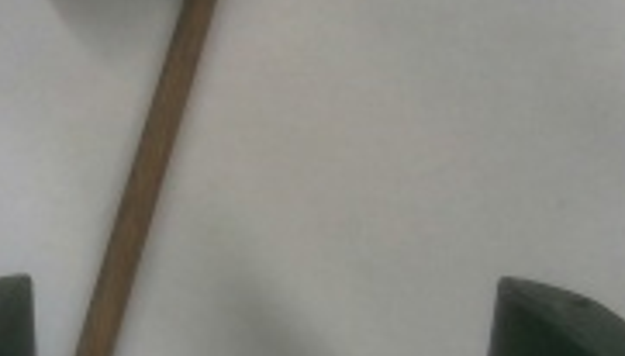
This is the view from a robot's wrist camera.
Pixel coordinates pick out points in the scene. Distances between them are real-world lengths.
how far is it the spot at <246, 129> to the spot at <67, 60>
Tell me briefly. approx 3.9 cm
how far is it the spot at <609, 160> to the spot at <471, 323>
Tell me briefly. approx 4.5 cm
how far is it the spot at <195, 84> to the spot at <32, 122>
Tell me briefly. approx 3.4 cm
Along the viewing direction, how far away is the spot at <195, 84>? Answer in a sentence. I'd estimate 15.5 cm.
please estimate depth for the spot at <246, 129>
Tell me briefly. Around 15.5 cm.
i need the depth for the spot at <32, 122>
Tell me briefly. Close to 14.7 cm.
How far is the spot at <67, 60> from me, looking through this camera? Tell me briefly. Roughly 15.1 cm from the viewpoint.
